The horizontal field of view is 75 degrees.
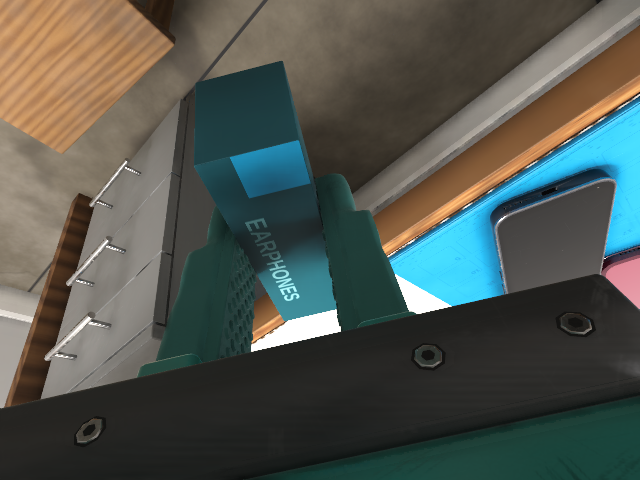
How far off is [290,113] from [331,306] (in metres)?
0.087

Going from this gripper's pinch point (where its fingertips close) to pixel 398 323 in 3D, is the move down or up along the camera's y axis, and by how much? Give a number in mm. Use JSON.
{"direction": "down", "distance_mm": 24}

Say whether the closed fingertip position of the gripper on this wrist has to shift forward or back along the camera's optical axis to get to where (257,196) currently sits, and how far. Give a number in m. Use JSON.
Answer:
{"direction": "back", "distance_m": 0.042}

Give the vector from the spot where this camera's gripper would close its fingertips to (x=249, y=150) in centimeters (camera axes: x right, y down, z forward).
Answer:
(-0.4, -1.0, -5.4)

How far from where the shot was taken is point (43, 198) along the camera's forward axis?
112.7cm

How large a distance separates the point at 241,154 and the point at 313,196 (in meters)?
0.024

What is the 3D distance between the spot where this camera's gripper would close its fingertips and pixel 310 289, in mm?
30

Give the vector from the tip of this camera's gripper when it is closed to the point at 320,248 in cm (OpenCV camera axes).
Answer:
(1.3, 1.3, -1.8)

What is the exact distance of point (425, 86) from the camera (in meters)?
1.030

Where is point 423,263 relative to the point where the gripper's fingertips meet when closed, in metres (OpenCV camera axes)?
(0.075, 0.025, 0.100)

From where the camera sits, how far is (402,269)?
0.253m

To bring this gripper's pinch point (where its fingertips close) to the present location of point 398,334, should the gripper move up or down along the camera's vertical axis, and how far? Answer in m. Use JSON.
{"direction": "down", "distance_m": 0.025}

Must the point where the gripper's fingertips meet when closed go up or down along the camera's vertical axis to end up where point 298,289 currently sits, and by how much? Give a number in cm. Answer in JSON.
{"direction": "down", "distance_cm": 2.9}

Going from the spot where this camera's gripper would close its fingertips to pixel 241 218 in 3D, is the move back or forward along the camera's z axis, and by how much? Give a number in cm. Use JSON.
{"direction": "back", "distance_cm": 3.6}

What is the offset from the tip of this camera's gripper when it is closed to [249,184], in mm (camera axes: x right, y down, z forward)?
(-5, -3, -46)

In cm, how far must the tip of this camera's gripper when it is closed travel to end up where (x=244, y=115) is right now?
5.1

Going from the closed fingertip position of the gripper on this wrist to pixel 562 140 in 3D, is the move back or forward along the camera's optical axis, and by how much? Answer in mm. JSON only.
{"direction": "forward", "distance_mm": 43}

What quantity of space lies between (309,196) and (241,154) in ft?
0.077

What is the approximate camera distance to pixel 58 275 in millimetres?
965

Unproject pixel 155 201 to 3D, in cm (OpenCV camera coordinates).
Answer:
(-29.9, -7.0, 76.2)
